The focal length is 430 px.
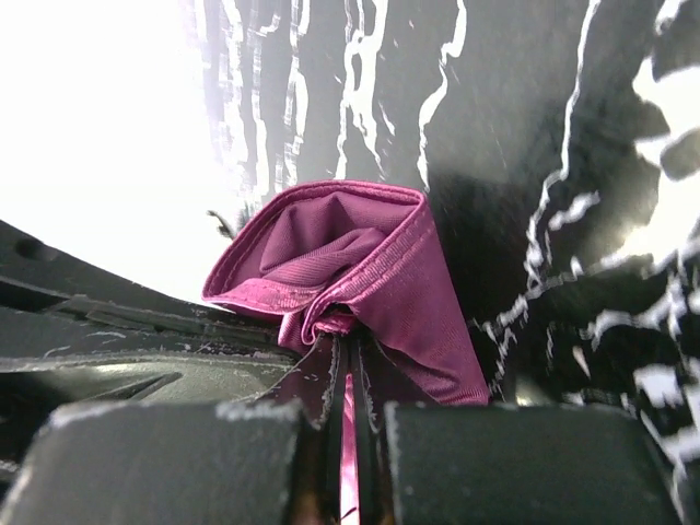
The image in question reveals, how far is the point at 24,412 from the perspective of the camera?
0.388 ft

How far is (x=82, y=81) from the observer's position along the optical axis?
487mm

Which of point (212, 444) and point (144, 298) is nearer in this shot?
point (212, 444)

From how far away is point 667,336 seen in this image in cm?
7.5

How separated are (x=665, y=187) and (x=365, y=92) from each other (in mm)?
99

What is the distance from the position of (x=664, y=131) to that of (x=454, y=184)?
0.172 ft

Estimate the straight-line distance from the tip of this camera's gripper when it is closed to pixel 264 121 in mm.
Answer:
151

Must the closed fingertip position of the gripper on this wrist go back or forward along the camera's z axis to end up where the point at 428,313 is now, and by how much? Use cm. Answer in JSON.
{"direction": "back", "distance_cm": 3.8}

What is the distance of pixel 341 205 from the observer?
13.0cm

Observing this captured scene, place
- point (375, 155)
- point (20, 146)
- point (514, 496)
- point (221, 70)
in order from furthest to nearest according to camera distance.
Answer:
1. point (20, 146)
2. point (221, 70)
3. point (375, 155)
4. point (514, 496)

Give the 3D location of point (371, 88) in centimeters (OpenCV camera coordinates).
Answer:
(0.6, -5.8, 13.9)

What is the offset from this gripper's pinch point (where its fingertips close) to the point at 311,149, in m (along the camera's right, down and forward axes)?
(-0.018, -0.073, 0.046)

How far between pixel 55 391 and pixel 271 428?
114 millimetres

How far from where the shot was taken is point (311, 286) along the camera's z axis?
0.12 meters

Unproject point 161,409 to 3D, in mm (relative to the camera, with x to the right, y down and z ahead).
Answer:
(-15, 11, 34)

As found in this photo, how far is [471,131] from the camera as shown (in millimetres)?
104

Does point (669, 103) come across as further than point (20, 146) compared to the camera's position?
No

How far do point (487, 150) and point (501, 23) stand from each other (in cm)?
2.7

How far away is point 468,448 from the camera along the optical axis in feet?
0.10

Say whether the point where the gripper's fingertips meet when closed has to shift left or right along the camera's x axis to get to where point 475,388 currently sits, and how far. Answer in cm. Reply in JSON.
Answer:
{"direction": "right", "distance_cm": 3.5}

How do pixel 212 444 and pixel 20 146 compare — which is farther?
pixel 20 146

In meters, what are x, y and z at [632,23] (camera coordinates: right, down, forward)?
(0.045, -0.039, 0.068)

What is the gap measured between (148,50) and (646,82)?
22.00 inches

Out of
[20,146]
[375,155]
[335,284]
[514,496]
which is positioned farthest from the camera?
[20,146]

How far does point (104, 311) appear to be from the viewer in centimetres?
11.3

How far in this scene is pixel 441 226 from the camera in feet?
0.41

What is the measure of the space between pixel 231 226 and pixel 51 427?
39.7cm
